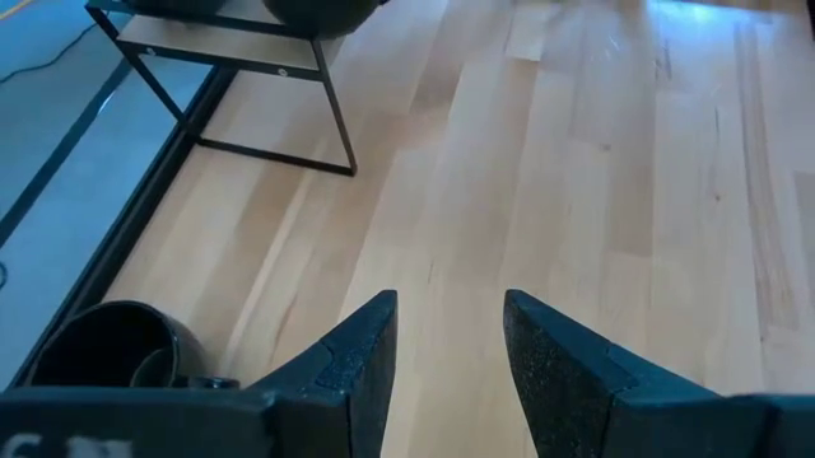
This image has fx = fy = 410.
Input: Vertical offset of the black-inside mug near (122, 345) w.r.t. gripper axis, tool frame. I need it in centimeters. Just the number. Positive means down.
Output: 15.7
Input: Is the black-inside mug near (122, 345) found on the right side of the jaws from the camera's view? Answer yes or no.
Output: no
Input: How far ahead, along the approach direction, is the black-inside mug near (122, 345) from the gripper fingers? I need it in centimeters. Just the number.
Output: 20.3
